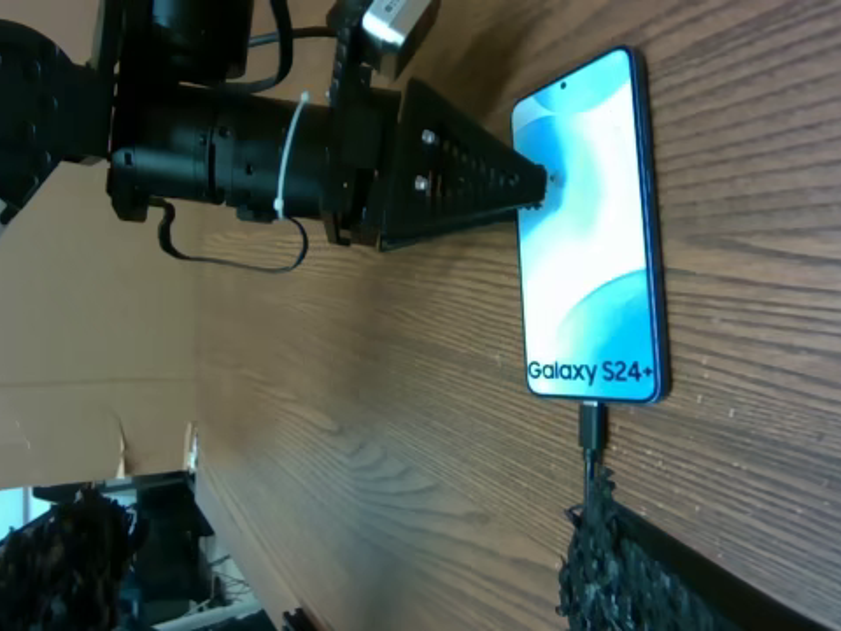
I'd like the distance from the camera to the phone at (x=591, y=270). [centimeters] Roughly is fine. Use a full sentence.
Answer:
Relative to the camera, the phone at (x=591, y=270) sits at a depth of 27cm.
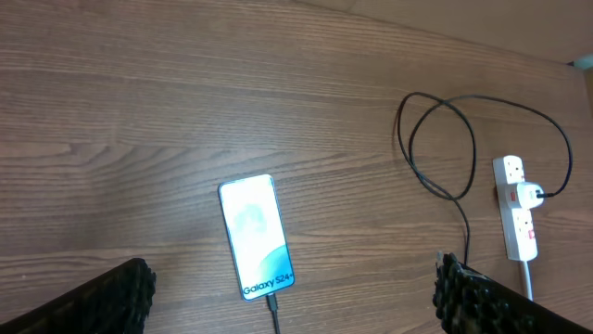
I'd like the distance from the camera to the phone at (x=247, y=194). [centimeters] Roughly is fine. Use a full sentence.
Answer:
Relative to the camera, the phone at (x=247, y=194) sits at a depth of 41cm.
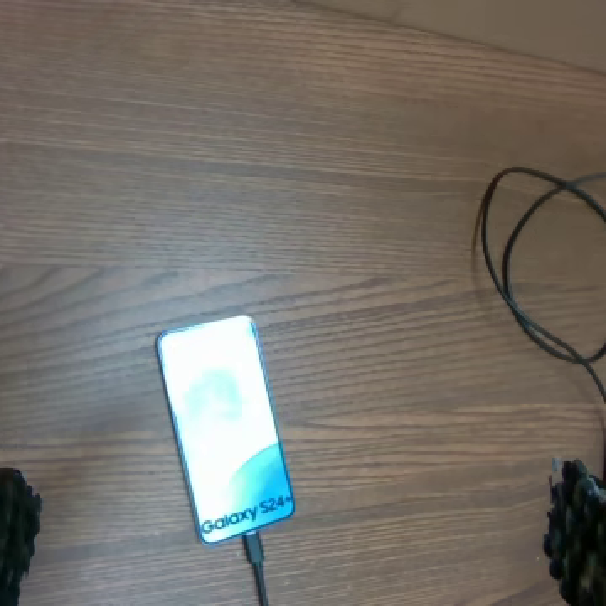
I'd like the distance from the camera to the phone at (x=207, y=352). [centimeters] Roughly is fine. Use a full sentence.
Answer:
Relative to the camera, the phone at (x=207, y=352) sits at a depth of 41cm.
